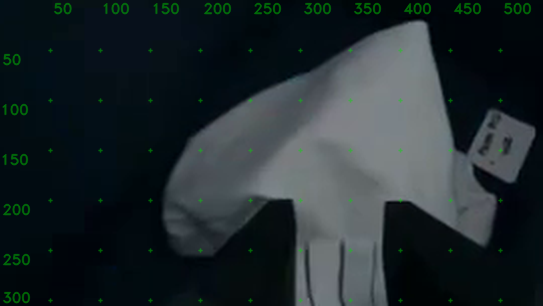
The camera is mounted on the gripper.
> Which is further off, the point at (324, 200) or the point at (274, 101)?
the point at (274, 101)
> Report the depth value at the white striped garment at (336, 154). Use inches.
13.2 inches
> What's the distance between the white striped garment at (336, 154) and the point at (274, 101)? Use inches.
2.7 inches
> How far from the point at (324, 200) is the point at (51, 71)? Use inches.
5.7 inches
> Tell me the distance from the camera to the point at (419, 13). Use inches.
17.7 inches
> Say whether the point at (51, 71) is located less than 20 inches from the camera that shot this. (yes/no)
yes
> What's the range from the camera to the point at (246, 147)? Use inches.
14.2 inches
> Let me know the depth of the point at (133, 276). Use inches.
15.5 inches
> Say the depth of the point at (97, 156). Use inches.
13.8 inches
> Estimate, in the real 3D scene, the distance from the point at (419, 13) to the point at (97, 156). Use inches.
9.5 inches
